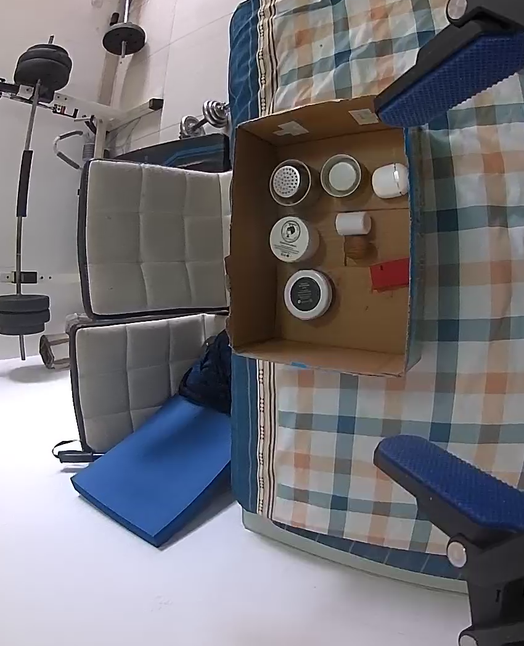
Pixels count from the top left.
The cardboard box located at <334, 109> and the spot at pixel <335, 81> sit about 130mm from each other.
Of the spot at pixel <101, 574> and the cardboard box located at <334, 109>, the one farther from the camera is the spot at pixel <101, 574>.
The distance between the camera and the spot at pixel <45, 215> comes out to 1861mm.
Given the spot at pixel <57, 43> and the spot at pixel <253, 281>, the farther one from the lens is the spot at pixel <57, 43>.
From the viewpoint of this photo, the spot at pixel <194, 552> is 657mm away.
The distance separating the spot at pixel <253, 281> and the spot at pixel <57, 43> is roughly 2418mm.
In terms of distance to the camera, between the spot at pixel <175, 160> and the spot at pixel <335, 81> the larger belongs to the spot at pixel <175, 160>.
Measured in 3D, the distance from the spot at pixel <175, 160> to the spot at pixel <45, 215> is 925mm.
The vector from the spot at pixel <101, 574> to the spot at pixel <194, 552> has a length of 195mm.
